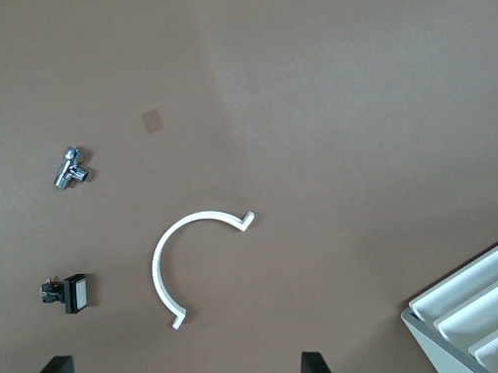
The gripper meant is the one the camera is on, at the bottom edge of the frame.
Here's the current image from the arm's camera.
gripper cam: up or down to line up with the curved white plastic clip?
Up.
How far does the curved white plastic clip lie from the point of view of this shot?
Approx. 0.53 m.
For alignment with the curved white plastic clip, would you move the gripper left or right?
Right.
